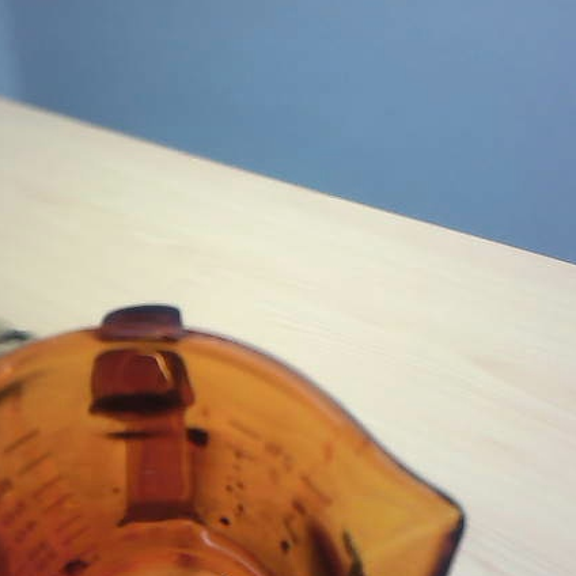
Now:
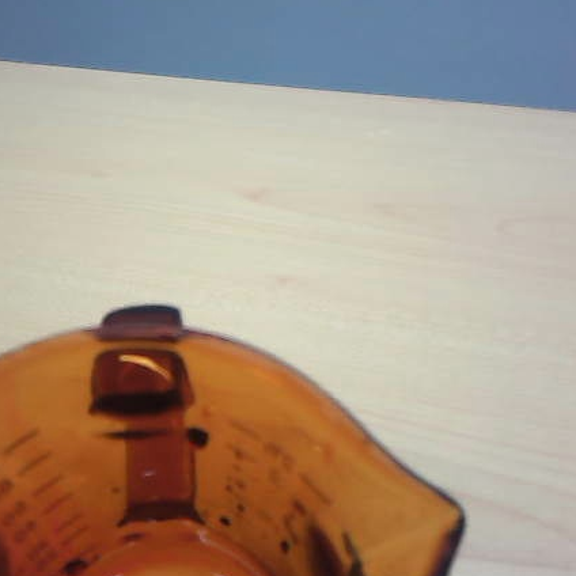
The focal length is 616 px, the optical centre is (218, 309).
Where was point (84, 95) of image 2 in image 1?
[373, 239]
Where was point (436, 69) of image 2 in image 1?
out of view
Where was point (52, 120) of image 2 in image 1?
[351, 263]
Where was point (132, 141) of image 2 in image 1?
[410, 296]
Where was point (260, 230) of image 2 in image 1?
[504, 404]
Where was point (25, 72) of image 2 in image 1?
[327, 206]
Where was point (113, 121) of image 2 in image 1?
[396, 272]
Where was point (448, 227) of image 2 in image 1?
out of view
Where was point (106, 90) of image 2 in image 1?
[389, 235]
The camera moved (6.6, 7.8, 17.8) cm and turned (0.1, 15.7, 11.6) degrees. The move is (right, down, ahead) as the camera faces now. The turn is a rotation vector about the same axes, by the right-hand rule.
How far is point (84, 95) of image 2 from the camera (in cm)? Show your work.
Same point in image 1: (373, 239)
Lens distortion: small
With the camera's turn undone = (373, 239) rotated by (-0.1, -15.7, -11.6) degrees = (186, 230)
Disparity in y = 230 - 95 = 135 px
Pixels from centre = 230 - 309 = -79 px
Depth = (focal length * move down - pixels from centre * move ahead) / disparity = (616 * 7.8 - (-79) * 17.8) / 135 = (4804.8 - (-1406.2)) / 135 = 6211 / 135 = 46.0 cm
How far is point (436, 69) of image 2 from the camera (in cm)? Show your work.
Same point in image 1: out of view, so can't triangulate
Depth by eye ≈ 44.6 cm
